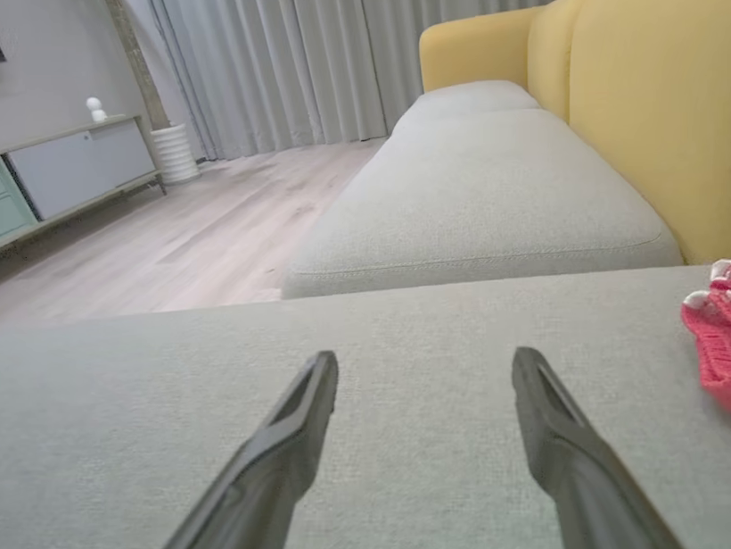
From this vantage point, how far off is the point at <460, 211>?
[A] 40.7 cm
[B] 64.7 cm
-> [B] 64.7 cm
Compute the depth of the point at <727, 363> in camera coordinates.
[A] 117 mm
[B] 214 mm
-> [B] 214 mm
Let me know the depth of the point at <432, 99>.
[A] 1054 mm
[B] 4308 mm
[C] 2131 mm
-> [C] 2131 mm
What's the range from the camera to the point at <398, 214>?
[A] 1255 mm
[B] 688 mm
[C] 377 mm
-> [B] 688 mm
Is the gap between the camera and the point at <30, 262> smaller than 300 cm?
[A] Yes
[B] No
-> [A] Yes
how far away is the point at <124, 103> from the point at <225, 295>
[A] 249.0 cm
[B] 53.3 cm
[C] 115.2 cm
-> [A] 249.0 cm
